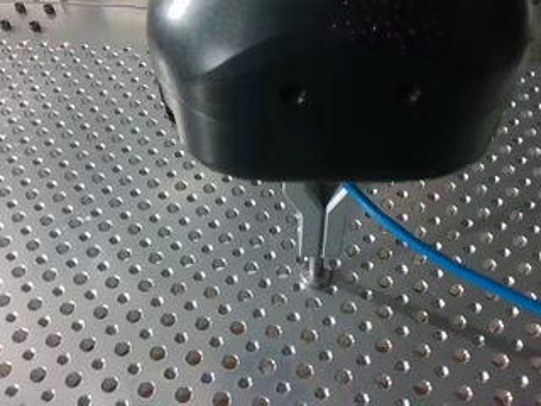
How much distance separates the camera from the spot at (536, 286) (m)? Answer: Close to 0.292 m.
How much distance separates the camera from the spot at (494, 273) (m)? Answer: Close to 0.299 m.
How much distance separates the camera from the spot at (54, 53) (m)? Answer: Close to 0.464 m.
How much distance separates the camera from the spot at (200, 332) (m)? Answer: Close to 0.285 m.
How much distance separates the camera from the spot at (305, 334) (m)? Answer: Close to 0.283 m.
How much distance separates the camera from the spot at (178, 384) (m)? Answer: Close to 0.267 m.
